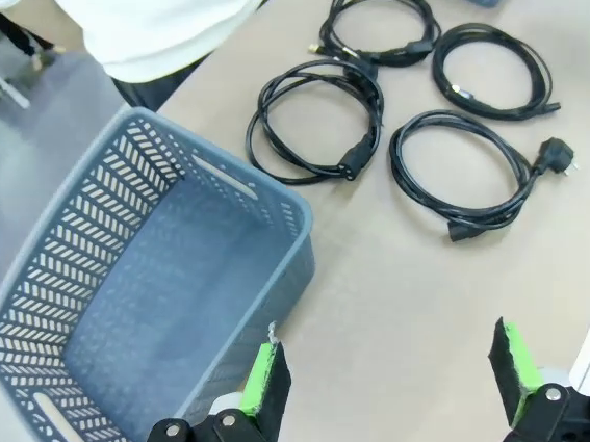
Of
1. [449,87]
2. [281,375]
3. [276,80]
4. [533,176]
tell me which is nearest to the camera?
[281,375]

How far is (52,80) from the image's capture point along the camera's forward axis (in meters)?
2.039

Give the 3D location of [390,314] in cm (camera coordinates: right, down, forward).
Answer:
(9.3, 9.0, 35.0)

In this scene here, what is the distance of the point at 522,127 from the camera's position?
0.398 m

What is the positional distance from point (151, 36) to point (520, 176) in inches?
20.68

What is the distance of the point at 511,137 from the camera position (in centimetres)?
39.6

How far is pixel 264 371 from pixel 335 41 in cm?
48.0

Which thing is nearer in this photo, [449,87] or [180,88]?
[449,87]

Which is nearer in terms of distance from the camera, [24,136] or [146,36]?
[146,36]

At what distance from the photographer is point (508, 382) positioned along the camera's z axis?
9.5 centimetres

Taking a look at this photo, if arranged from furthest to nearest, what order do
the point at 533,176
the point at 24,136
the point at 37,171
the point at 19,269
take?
the point at 24,136 → the point at 37,171 → the point at 533,176 → the point at 19,269

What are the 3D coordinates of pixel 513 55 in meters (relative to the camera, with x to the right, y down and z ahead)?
(0.309, -0.240, 0.440)

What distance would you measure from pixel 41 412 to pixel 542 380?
15.26 inches

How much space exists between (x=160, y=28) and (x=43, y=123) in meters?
1.974

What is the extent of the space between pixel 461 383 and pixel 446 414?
0.033 metres

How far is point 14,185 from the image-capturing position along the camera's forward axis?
1.760 m

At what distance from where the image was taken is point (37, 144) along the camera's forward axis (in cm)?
183.6

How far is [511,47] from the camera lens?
0.435 meters

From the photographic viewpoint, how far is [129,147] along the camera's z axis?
1.159 feet

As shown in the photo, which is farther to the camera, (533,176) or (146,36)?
(146,36)

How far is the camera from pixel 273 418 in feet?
0.340

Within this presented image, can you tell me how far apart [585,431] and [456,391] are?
0.278 meters

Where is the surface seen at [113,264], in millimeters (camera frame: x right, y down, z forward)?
(-214, 50, 410)
